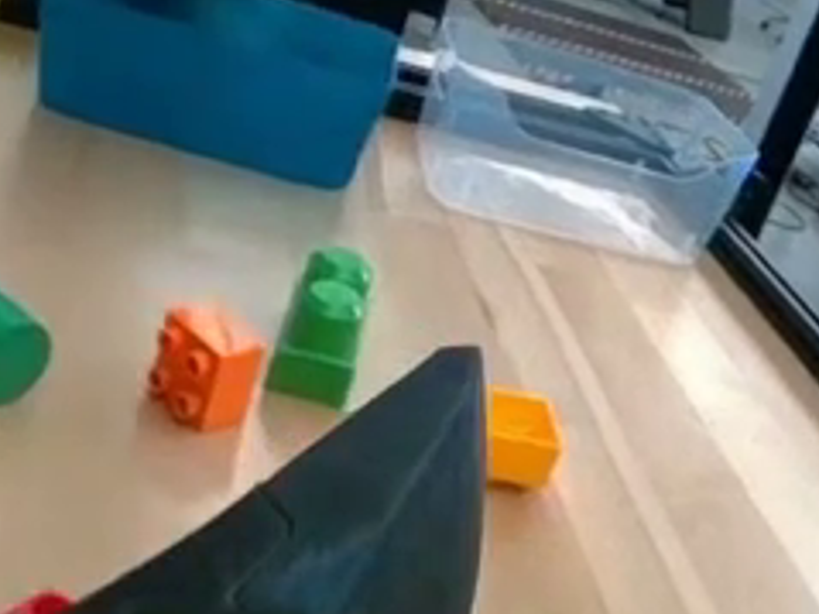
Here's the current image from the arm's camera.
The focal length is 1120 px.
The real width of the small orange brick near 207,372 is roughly 0.035 meters.
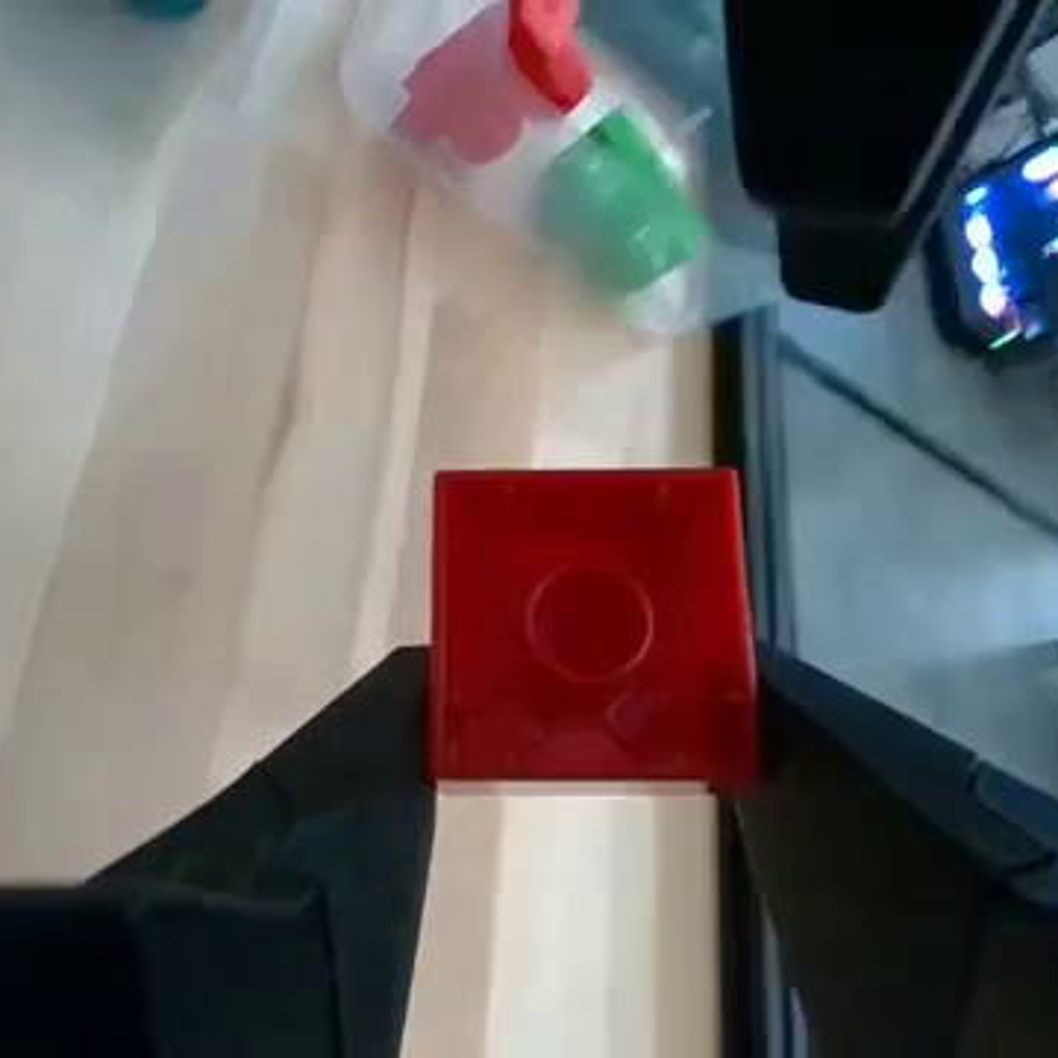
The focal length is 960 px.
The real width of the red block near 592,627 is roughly 0.031 meters.
